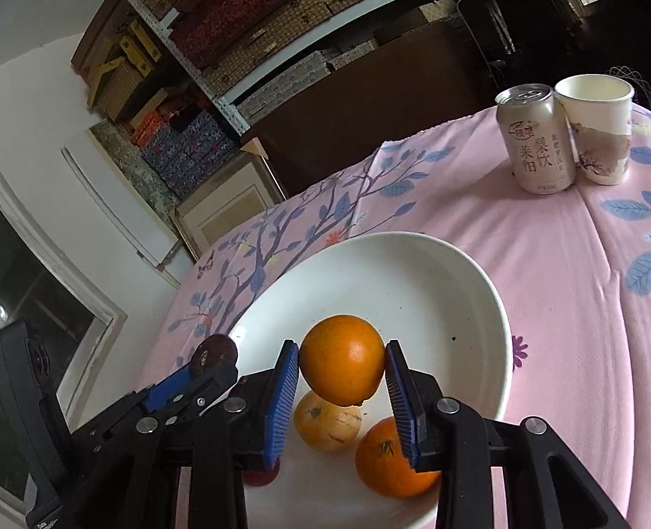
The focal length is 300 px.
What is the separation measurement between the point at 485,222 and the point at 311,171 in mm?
957

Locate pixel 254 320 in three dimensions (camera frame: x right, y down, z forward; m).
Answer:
(-0.072, 0.056, 0.296)

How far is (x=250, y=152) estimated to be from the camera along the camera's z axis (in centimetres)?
108.0

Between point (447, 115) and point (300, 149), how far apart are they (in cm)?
54.6

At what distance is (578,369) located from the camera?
0.376 ft

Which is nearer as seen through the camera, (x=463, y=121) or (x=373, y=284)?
(x=373, y=284)

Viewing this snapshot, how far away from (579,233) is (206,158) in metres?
1.44

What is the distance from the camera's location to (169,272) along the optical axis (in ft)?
4.54

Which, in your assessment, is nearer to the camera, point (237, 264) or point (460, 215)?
point (460, 215)

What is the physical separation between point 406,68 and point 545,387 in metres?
0.98

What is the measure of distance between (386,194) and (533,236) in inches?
7.87

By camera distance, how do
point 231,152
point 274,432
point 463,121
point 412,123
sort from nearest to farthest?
point 274,432 < point 463,121 < point 412,123 < point 231,152

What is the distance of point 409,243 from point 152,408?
0.23 metres

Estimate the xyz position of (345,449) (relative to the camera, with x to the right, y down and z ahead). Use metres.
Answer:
(0.011, 0.118, 0.166)

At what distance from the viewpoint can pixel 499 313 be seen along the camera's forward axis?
0.14 metres

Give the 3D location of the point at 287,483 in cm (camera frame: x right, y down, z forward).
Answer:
(-2.9, 15.0, 16.6)

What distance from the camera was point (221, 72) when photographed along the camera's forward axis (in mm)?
919

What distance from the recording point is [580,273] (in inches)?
5.81

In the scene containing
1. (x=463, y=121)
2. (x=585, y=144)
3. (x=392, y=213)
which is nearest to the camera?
(x=585, y=144)

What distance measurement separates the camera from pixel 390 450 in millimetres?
114

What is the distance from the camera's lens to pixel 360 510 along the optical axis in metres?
0.13

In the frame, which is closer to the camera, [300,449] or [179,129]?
[300,449]

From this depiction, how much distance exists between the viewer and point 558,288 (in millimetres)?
155
